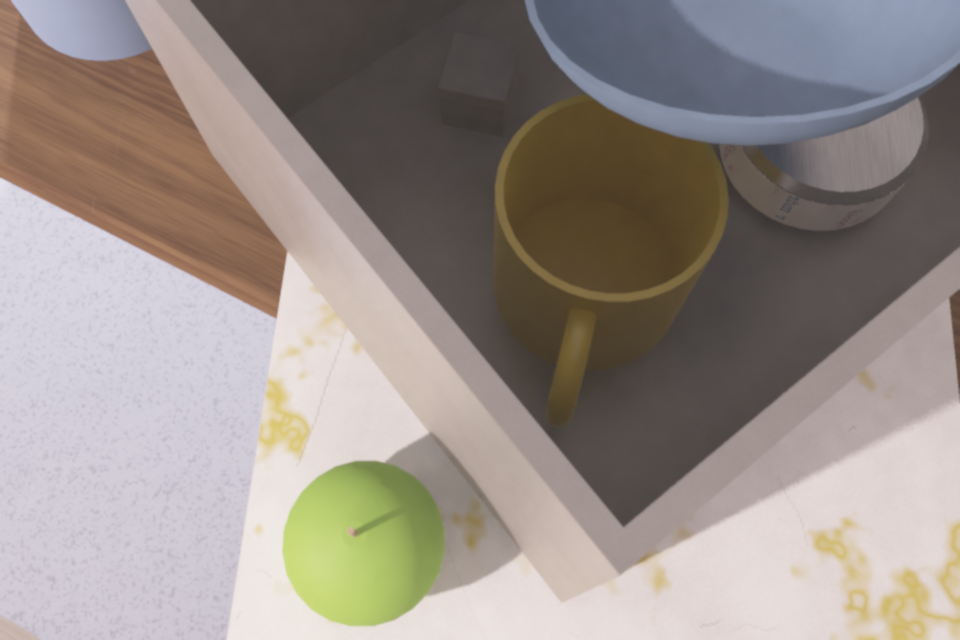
The mug at 599,236 lies at roughly 41.3 cm from the camera.
The point at 347,576 lies at roughly 31.9 cm from the camera.
The point at 937,92 lies at roughly 44.1 cm from the camera.
The point at 569,72 lies at roughly 30.6 cm from the camera.
The point at 367,398 lies at roughly 39.6 cm from the camera.
The point at 933,214 lies at roughly 42.0 cm from the camera.
The point at 344,609 sits 32.4 cm from the camera.
distance from the mug at 599,236 to the point at 367,398 is roughly 12.7 cm
